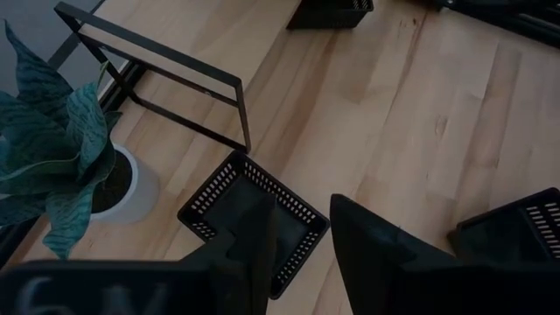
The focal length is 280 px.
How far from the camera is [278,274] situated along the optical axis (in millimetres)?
359

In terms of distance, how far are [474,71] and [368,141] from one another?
0.788ft

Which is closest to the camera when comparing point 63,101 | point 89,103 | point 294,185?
point 89,103

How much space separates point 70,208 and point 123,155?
0.13 meters

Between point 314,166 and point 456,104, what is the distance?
0.862 ft

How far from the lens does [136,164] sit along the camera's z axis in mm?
330

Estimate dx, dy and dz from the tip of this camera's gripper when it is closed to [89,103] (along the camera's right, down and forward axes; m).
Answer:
(-0.158, -0.062, 0.106)

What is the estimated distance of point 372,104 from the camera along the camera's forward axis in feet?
1.48

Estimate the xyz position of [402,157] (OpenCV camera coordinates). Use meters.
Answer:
(0.181, -0.003, 0.427)

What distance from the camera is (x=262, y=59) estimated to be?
0.29 m

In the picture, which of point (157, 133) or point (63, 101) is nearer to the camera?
point (63, 101)

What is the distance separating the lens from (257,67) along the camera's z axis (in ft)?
0.93

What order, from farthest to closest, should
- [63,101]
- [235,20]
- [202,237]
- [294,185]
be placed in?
1. [294,185]
2. [202,237]
3. [235,20]
4. [63,101]

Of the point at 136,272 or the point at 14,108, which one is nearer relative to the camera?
the point at 136,272

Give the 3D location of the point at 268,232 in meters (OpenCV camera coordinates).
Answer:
(-0.004, 0.020, 0.079)

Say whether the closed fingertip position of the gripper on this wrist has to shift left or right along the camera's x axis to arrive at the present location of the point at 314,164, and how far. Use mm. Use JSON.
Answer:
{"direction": "right", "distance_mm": 37}

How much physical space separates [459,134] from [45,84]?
1.730 feet

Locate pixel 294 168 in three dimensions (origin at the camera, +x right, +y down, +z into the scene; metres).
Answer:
(0.018, 0.012, 0.412)

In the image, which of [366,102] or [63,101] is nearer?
[63,101]

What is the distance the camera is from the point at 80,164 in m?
0.25

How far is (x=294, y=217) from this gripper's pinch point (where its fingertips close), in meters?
0.29

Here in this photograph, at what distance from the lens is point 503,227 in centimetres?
40.4

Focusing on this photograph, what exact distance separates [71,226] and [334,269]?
0.30m

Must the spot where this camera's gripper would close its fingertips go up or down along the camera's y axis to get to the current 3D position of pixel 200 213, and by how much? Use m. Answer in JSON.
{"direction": "down", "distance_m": 0.052}

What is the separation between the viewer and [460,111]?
18.00 inches

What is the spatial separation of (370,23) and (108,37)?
0.42m

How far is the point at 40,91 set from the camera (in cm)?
24.5
